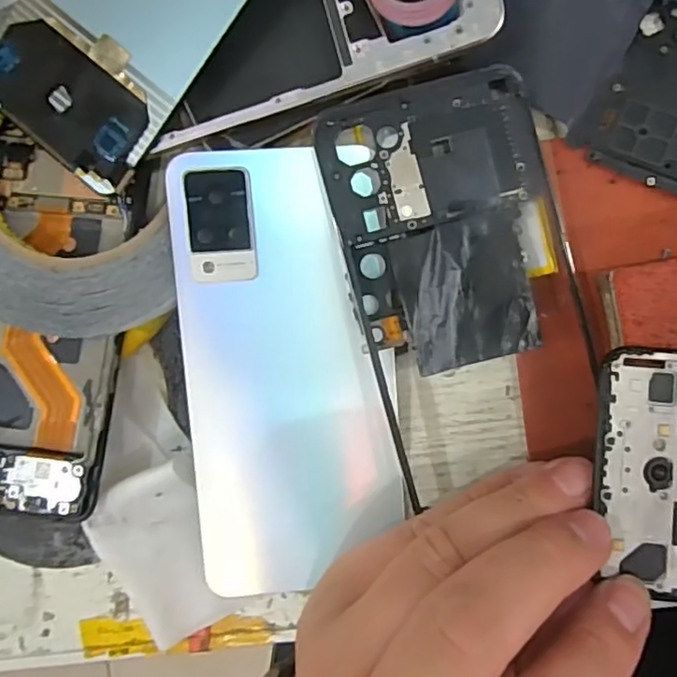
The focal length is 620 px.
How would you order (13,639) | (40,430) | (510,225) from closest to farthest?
(510,225)
(40,430)
(13,639)

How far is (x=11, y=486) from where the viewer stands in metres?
0.23

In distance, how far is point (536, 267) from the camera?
0.20 metres

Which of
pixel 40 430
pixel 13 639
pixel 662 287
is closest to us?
pixel 662 287

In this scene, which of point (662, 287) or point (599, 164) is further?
point (599, 164)

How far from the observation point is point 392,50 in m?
0.19

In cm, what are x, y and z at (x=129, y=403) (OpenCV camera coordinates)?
(-7.8, 2.3, 25.2)

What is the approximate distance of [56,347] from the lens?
0.24m

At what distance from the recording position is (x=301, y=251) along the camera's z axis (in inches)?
8.30

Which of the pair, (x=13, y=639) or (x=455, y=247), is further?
(x=13, y=639)

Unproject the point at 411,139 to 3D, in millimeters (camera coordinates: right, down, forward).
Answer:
(25, -66, 195)

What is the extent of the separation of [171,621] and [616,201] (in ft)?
0.73

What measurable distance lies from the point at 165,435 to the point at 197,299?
2.44 inches

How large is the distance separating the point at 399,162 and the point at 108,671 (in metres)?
1.23

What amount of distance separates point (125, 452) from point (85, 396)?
29 mm

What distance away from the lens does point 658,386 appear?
0.560ft

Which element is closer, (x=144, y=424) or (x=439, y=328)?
(x=439, y=328)

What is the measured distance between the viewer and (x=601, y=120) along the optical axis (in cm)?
19.6

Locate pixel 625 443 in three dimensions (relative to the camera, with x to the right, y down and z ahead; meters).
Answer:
(0.084, 0.030, 0.173)

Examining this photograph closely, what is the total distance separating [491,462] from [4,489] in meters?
0.17

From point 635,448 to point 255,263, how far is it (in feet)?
0.44

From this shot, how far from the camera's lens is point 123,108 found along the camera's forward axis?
0.21 metres

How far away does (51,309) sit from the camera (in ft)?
0.74
